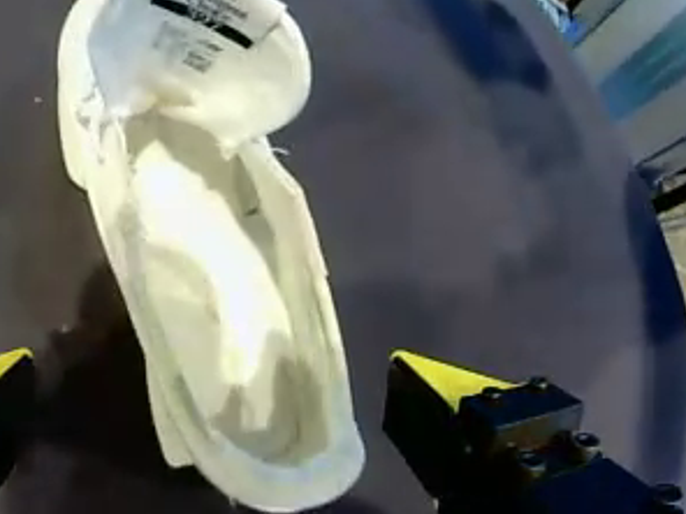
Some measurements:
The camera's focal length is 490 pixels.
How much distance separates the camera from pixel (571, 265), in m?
About 0.354 m.
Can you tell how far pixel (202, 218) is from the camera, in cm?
About 24.9 cm.
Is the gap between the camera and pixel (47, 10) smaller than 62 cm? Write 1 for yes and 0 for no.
1
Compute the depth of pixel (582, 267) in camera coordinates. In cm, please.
About 35.8 cm.
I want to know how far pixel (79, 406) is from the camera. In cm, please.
About 22.5 cm.
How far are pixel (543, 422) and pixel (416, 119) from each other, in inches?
About 11.0 in.
